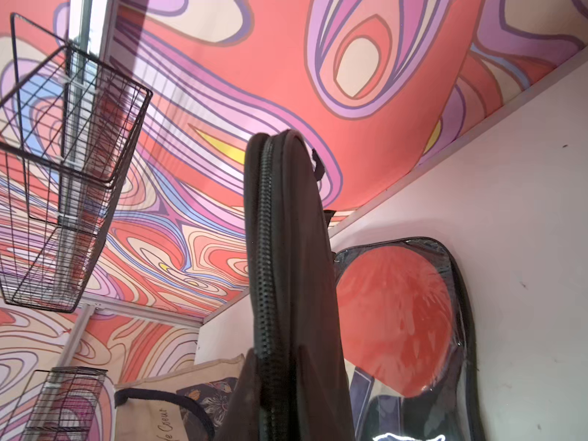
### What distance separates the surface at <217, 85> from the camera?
The camera is 327 mm from the surface at <217, 85>.

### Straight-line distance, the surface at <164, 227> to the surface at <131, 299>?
Best guess: 437 mm.

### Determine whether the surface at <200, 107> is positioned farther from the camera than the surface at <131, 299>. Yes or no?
No.

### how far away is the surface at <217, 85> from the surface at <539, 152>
It's about 390 mm.

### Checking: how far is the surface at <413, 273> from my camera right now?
The camera is 312 mm from the surface at <413, 273>.

